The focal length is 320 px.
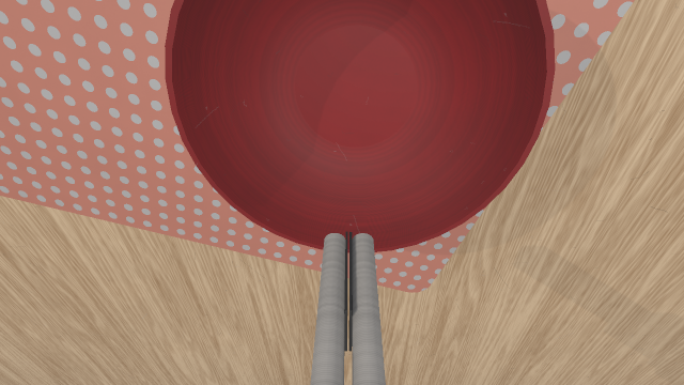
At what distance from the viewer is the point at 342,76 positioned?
0.178 meters

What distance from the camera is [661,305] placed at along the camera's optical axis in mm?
281

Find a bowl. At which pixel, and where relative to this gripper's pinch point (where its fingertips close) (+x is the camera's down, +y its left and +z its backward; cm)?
(359, 109), offset (-7.4, -0.8, -5.7)

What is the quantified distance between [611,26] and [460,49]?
0.077 meters

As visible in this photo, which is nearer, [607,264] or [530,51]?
[530,51]

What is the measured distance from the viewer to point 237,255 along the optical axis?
0.276 metres

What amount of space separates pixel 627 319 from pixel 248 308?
359mm

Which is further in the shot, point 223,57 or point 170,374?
point 170,374

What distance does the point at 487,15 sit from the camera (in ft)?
0.454

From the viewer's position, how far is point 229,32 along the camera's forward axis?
0.151 metres

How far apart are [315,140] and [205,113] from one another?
66 mm

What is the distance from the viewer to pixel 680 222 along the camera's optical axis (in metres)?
0.228

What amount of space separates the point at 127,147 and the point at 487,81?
228 mm

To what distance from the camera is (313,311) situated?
12.53 inches

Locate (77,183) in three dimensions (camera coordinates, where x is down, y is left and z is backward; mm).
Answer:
(-7, 199, -240)

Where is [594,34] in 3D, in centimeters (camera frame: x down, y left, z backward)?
(-8.0, -12.8, -16.2)

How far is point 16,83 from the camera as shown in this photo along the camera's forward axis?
0.197 meters
